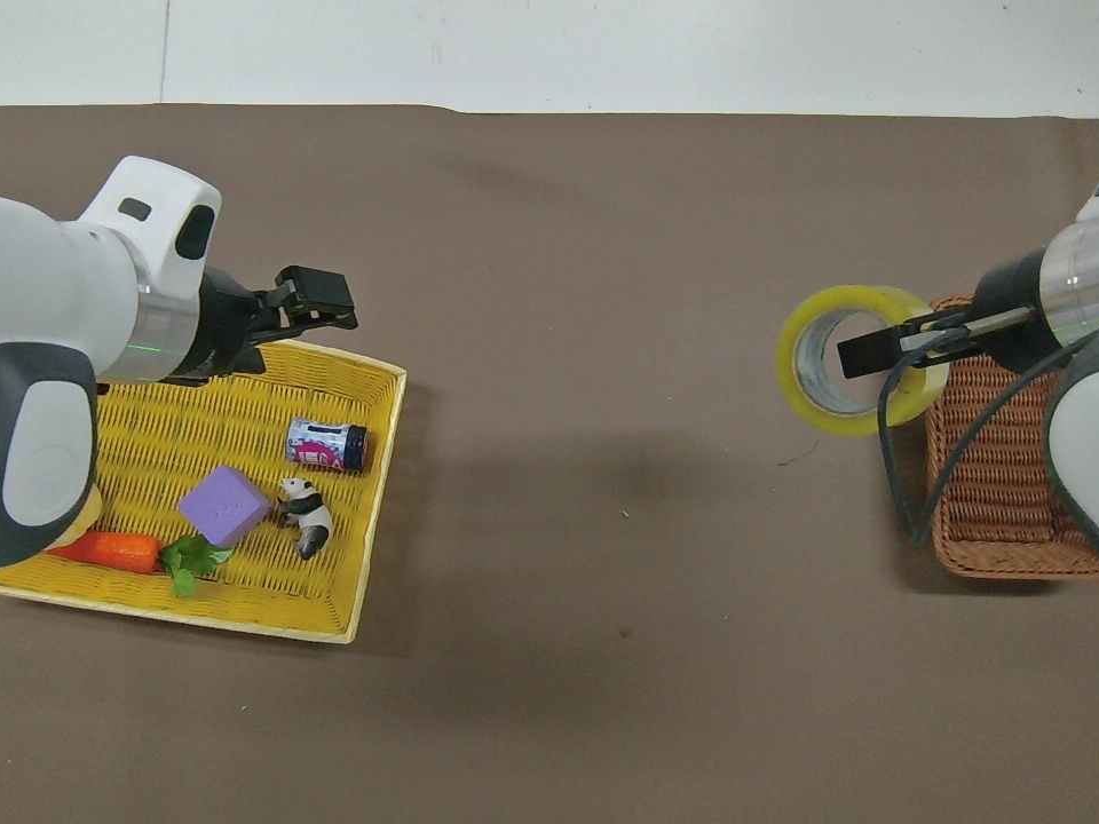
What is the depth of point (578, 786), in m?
0.83
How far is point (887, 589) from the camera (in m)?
0.86
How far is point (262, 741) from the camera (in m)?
0.83
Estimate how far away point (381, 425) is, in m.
0.83
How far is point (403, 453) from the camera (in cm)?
87.6
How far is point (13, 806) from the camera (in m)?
0.81
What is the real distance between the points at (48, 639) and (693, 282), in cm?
80.3
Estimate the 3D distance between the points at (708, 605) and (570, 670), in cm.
16.5
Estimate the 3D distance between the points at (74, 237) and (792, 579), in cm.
76.0
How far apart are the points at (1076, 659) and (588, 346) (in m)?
0.63
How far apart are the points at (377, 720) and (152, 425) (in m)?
0.40
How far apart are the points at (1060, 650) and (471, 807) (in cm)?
65.9
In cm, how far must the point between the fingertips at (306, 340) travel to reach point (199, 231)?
19.6
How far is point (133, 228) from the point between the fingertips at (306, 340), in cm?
20.8
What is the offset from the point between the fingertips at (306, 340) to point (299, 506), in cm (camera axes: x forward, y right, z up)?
18.2, -5.0, -15.7
